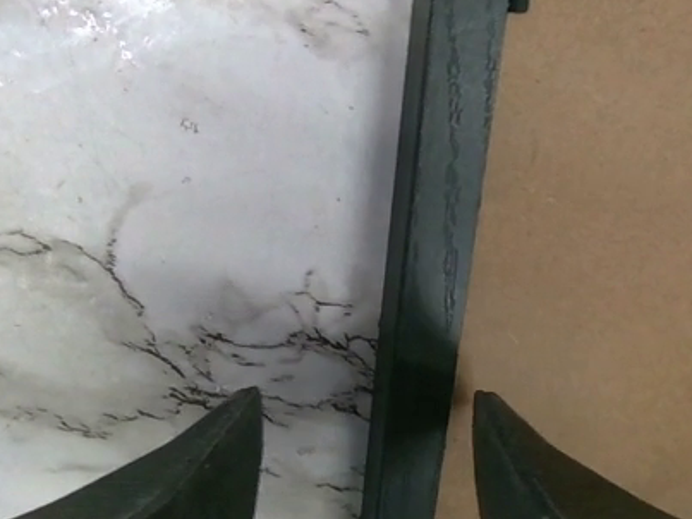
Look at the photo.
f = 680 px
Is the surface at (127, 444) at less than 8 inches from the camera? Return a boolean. True
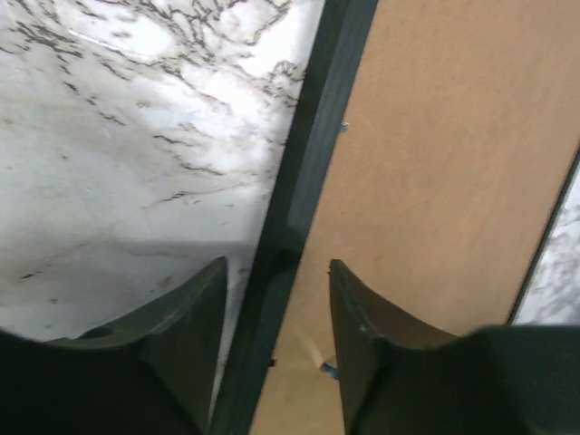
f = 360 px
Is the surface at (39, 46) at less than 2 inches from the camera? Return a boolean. False
